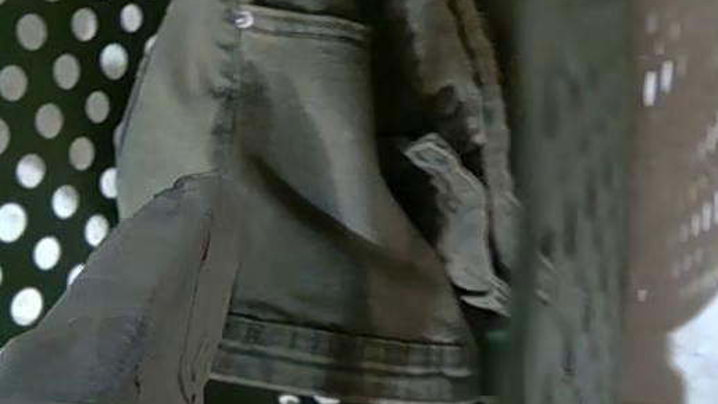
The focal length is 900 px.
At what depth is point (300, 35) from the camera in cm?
39.2

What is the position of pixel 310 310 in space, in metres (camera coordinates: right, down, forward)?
(-0.020, 0.048, 0.405)

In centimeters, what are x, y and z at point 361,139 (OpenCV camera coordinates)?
(0.3, -2.7, 39.7)

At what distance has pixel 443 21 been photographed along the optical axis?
41.7 cm

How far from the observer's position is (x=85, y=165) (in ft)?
1.436

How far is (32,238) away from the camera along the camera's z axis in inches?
16.38

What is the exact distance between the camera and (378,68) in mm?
424

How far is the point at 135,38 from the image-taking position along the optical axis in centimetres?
45.7

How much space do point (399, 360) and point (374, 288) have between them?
35mm

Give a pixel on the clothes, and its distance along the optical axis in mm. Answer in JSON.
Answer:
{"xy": [322, 147], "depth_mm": 400}

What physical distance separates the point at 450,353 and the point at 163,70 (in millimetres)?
184

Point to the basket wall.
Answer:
[558,78]

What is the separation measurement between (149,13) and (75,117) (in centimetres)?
6.8

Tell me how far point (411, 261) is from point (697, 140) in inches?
6.44

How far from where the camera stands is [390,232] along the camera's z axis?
1.341 feet

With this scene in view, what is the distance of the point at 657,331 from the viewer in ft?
1.576
